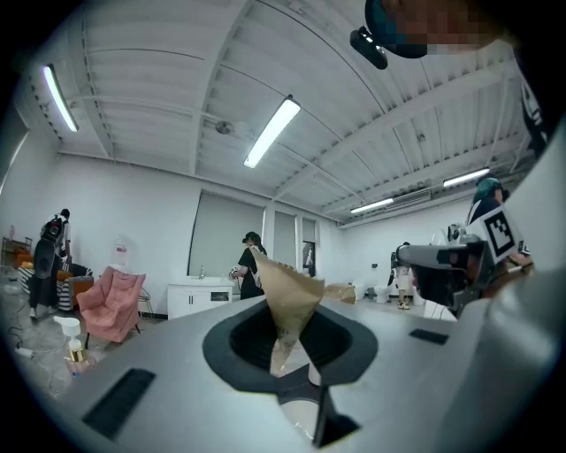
The camera sees the surface at x=370, y=169 at a depth of 2.29 m.
In the depth comparison of the surface at x=397, y=243 and the surface at x=224, y=251, the closer one is the surface at x=224, y=251.
The vector from the surface at x=390, y=249 to the surface at x=370, y=169 has a length of 2.76 m.
Relative to the camera, the surface at x=390, y=249 sits at a depth of 3.53 m.
Depth-wise, of the surface at x=394, y=302 and the surface at x=172, y=240, the nearer is the surface at x=172, y=240.
